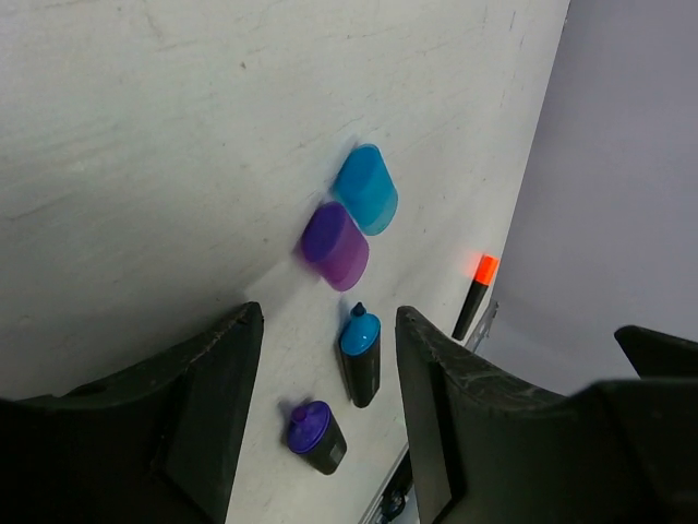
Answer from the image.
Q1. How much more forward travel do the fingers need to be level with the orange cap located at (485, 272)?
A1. 0.225 meters

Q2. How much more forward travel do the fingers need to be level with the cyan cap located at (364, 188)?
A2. 0.046 meters

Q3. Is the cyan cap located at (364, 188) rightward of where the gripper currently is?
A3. Yep

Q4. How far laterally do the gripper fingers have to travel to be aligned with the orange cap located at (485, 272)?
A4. Right by 0.170 meters

